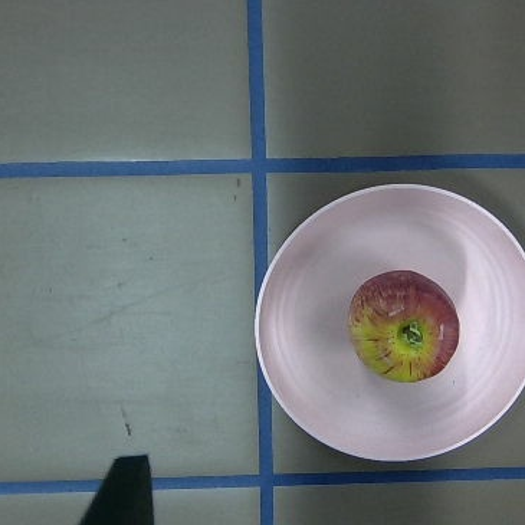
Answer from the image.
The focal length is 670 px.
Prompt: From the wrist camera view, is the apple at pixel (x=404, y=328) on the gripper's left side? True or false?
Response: False

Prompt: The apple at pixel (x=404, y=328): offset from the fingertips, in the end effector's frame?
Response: Right: 0.053 m; down: 0.031 m; forward: 0.252 m

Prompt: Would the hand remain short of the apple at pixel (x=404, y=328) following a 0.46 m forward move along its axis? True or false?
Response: False

